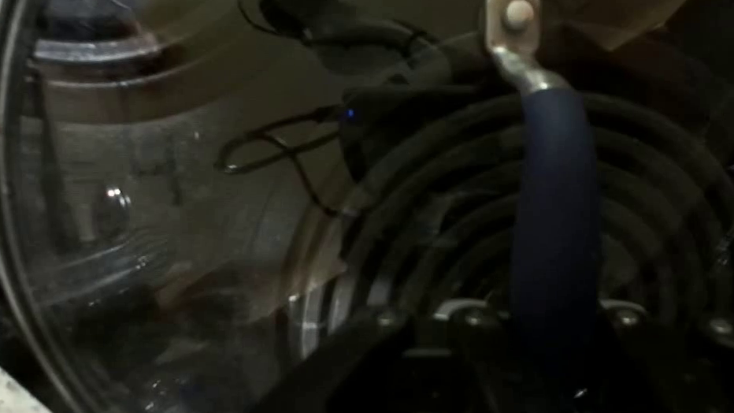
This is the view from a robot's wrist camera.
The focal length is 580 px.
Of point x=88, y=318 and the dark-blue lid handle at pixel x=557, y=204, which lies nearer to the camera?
The dark-blue lid handle at pixel x=557, y=204.
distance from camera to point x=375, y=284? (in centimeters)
22.0 cm.
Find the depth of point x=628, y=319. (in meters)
0.121 m.
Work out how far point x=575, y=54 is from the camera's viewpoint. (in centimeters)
20.7 cm.
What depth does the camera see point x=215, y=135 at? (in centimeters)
20.9 cm.
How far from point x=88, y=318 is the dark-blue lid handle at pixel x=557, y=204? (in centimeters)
17.6 cm.
